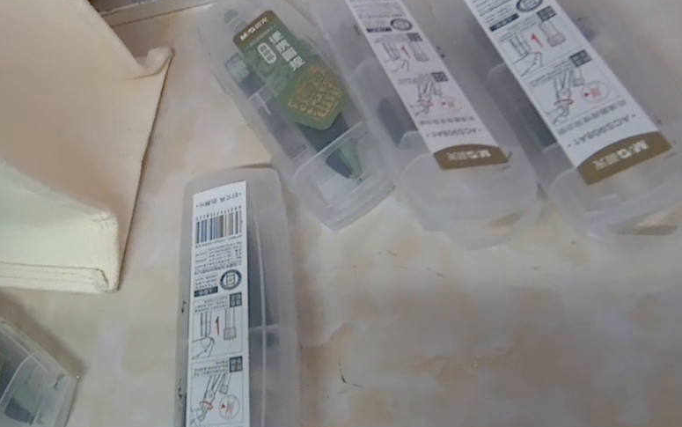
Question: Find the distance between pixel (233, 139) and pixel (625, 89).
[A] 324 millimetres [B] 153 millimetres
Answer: B

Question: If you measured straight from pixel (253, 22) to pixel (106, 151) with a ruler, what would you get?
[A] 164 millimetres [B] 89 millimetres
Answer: B

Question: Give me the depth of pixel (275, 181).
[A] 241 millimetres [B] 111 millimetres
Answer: A

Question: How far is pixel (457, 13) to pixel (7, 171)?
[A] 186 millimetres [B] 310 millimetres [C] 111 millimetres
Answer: A

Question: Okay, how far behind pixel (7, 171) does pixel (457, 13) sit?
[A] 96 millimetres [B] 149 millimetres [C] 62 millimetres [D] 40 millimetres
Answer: D

